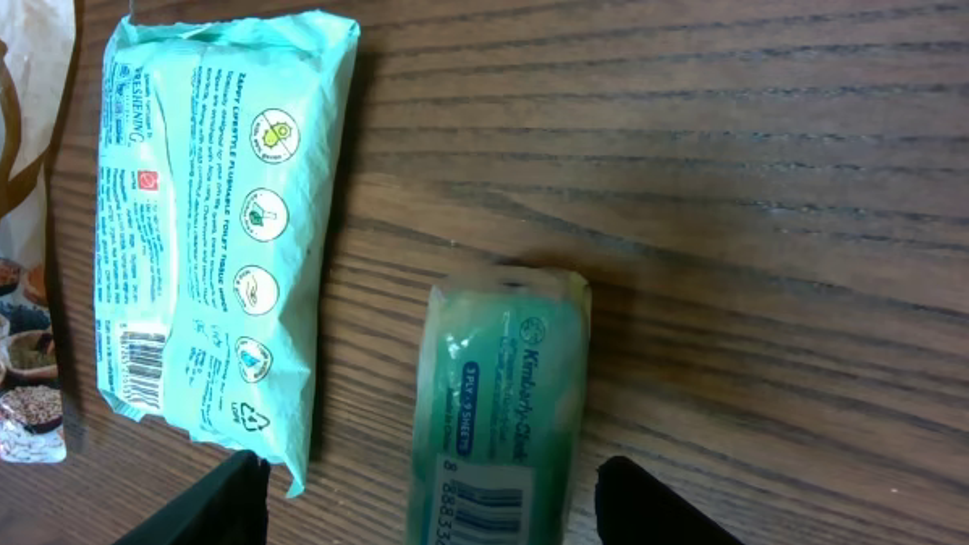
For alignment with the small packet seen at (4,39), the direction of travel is left.
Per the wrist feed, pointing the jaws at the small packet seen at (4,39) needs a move up.
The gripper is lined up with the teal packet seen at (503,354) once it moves 0 in right and 1 in up.
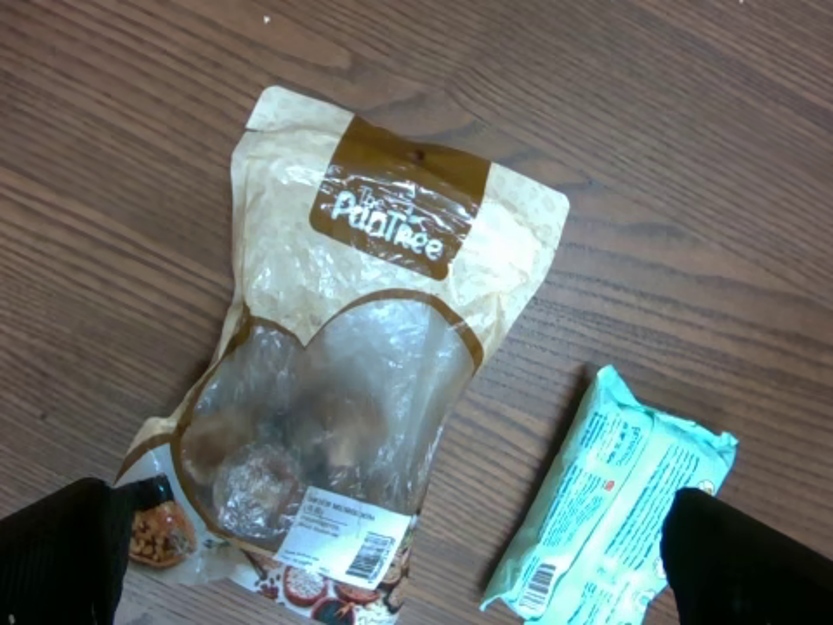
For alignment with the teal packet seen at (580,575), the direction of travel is right.
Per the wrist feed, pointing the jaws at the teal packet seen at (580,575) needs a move down.
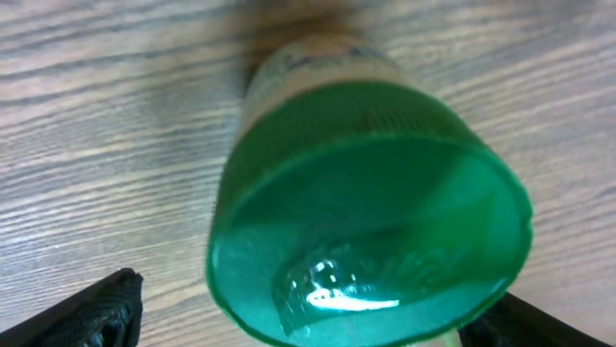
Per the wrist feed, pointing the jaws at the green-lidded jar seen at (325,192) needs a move up.
